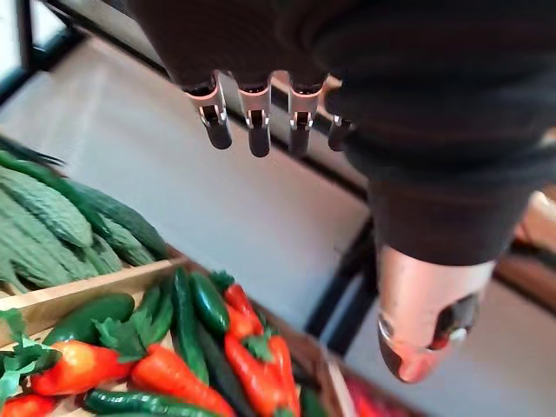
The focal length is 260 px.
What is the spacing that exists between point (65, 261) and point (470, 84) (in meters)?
0.39

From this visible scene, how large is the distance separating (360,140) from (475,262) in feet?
0.17

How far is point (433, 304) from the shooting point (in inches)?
3.84

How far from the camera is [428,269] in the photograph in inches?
3.42

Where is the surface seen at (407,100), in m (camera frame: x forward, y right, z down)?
(0.052, 0.024, -0.023)

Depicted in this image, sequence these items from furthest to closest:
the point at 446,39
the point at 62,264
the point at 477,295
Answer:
the point at 62,264, the point at 477,295, the point at 446,39

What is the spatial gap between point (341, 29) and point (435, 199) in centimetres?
4.4

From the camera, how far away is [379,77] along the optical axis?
0.05 metres

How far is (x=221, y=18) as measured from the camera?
65 mm

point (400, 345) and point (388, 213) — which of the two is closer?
point (388, 213)

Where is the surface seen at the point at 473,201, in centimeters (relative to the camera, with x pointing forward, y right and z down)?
(6.2, 4.4, -0.3)

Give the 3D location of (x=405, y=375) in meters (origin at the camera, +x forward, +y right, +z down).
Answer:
(0.129, 0.059, 0.078)

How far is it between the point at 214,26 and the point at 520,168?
0.08 m

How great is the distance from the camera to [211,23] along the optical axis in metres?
0.07

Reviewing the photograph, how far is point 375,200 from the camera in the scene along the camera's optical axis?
0.08m

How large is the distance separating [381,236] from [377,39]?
2.40 inches

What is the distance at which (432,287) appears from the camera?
9.2 cm

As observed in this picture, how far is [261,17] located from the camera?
63 millimetres

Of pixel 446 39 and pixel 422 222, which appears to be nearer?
pixel 446 39

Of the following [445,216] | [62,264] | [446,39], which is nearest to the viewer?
[446,39]

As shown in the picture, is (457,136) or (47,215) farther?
(47,215)

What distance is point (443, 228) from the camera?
0.07m
